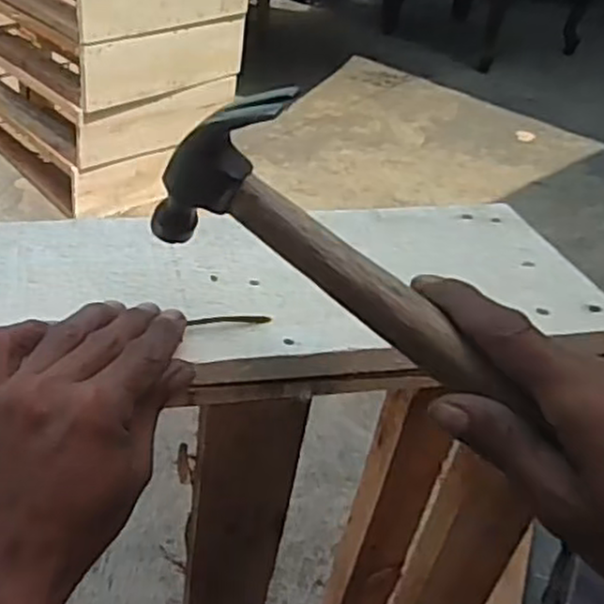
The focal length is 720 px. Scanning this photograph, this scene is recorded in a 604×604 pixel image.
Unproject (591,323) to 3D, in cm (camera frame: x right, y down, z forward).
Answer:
(16.1, 1.2, 44.7)

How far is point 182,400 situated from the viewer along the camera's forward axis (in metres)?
0.39

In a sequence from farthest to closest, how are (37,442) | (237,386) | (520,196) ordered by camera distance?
(520,196), (237,386), (37,442)

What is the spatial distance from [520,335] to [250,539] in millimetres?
268

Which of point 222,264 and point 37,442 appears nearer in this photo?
point 37,442

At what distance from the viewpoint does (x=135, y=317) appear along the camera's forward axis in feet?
1.22

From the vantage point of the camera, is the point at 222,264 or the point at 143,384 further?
the point at 222,264

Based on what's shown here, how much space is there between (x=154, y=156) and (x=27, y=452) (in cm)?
156.2

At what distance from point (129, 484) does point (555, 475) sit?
7.06 inches

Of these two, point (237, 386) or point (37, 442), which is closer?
point (37, 442)

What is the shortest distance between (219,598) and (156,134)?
141.1 cm

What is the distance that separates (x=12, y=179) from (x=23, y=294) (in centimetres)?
154.1

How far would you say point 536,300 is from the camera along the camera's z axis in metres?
0.46

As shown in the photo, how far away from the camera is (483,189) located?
2.04m

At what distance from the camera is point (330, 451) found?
4.151 feet

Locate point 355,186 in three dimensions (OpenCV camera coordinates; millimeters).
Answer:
(135, -320, 2036)

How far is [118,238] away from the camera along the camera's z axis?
45.4cm

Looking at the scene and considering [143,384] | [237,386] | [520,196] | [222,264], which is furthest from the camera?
[520,196]

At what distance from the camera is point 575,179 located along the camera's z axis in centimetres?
211.3

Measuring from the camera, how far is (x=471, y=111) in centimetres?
243.5

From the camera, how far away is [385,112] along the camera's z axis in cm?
238.7

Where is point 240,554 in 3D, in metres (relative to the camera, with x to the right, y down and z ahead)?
(-0.045, 0.176, 0.497)

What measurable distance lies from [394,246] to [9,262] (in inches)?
9.83
